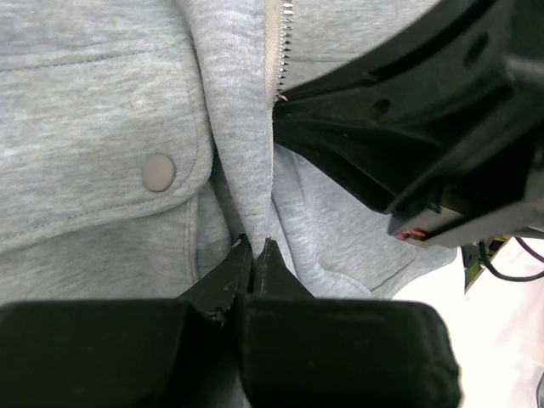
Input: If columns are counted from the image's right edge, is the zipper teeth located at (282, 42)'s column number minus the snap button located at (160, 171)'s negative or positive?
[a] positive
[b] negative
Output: [b]
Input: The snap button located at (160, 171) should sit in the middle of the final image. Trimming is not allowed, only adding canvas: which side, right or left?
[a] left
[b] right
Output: [a]
